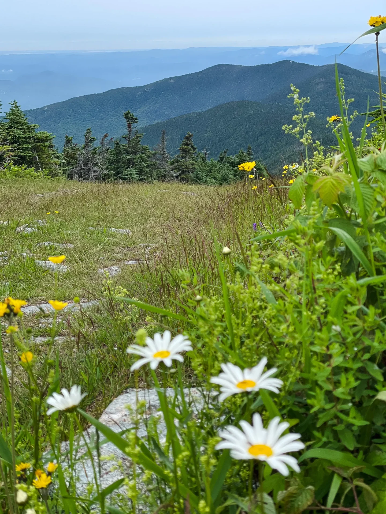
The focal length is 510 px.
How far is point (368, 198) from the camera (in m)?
1.25
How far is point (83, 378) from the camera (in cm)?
137.6
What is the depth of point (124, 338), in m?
1.43
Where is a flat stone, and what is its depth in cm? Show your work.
Location: (124, 423)
Edges: (77, 482), (194, 388)
Size in the image = sqrt((194 - 77)**2 + (482 - 388)**2) = 150 px
Actual size ~ 38.0 cm
Distance = focal length * actual size / size in the image = 510 * 38.0 / 150 = 129.2 cm
